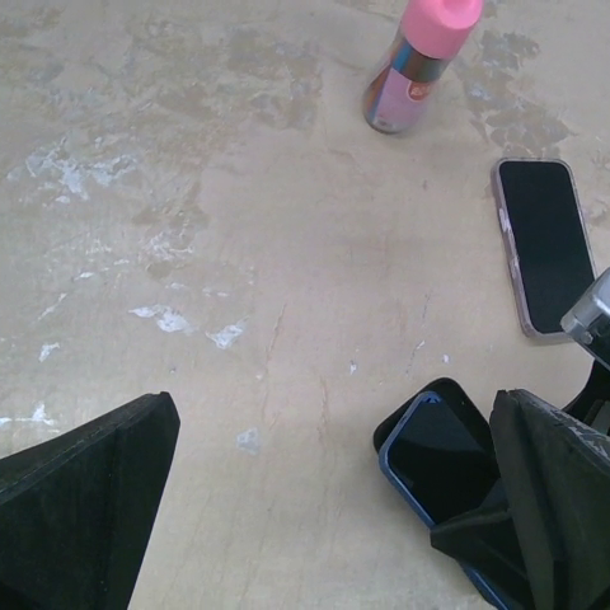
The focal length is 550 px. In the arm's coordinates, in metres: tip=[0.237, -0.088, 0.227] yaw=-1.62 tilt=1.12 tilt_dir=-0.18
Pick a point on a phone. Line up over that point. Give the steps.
Phone: at (549, 257)
Going straight down, the gripper lands at: (259, 435)
Error right in the picture ≈ 0.220 m
Error up in the picture ≈ 0.142 m
Picture right, in the arm's axes = (cos(yaw), sin(yaw)) = (cos(-1.62), sin(-1.62)) = (-0.049, -0.999)
Picture up, in the arm's axes = (-sin(yaw), cos(yaw)) = (0.999, -0.049)
Move = error right × picture right + error up × picture up = 0.220 × (-0.049, -0.999) + 0.142 × (0.999, -0.049) = (0.131, -0.227) m
Target = tip + move = (0.237, -0.088) + (0.131, -0.227) = (0.368, -0.315) m
Length of the move = √(0.131² + (-0.227)²) = 0.262 m
Lined up already (within 0.02 m)? 0.262 ≥ 0.02, so no
